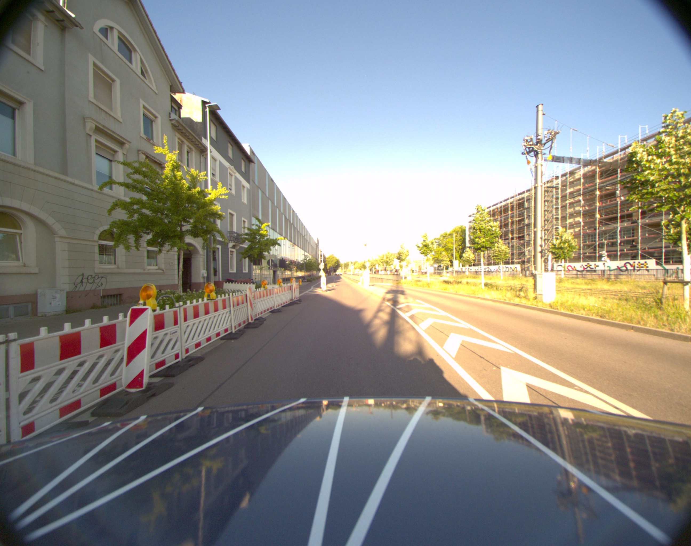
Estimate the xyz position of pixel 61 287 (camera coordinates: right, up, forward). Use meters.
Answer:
(-10.70, -0.43, 9.10)

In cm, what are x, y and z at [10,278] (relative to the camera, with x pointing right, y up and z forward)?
(-1078, -11, 778)

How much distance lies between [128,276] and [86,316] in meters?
3.16

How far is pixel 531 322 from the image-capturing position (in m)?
7.33

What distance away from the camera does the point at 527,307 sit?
30.4ft

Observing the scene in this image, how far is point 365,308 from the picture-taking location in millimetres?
11362

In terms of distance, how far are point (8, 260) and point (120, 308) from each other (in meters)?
3.89

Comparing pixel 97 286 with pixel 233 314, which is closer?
pixel 233 314

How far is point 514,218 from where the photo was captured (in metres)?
57.7

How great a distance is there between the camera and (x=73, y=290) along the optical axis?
9484 millimetres

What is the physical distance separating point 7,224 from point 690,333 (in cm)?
1909

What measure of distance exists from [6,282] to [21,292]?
19.0 inches

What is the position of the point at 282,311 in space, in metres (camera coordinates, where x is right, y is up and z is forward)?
(-2.97, -1.65, 11.19)

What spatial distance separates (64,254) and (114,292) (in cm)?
255

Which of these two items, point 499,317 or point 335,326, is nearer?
point 335,326

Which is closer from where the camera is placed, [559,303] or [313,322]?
[313,322]

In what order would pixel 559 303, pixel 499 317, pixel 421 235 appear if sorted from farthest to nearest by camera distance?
pixel 421 235, pixel 559 303, pixel 499 317

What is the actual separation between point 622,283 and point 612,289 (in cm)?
546

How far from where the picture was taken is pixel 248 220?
93.0ft

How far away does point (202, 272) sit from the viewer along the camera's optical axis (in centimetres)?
1839

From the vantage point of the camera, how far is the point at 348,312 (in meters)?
10.3

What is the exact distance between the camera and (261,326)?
306 inches

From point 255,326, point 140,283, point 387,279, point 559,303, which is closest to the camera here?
point 255,326
